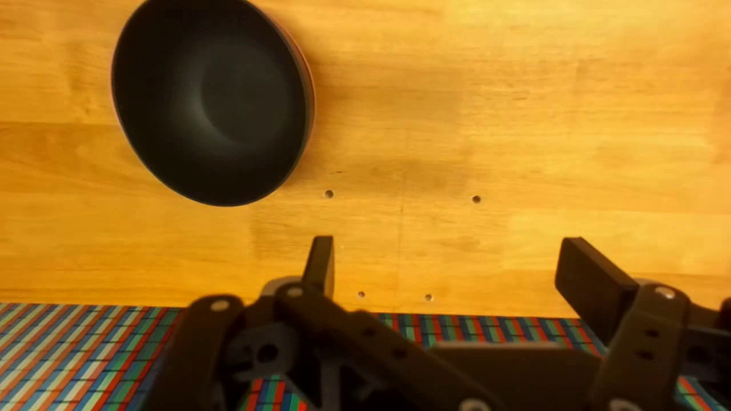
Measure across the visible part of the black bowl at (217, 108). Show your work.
True size ≈ 16.6 cm
Opposite edges: (113, 103), (313, 103)
Size in pixels = 313 − 113 = 200 px
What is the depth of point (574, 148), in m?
0.428
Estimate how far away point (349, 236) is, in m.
0.467
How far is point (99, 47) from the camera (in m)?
0.392
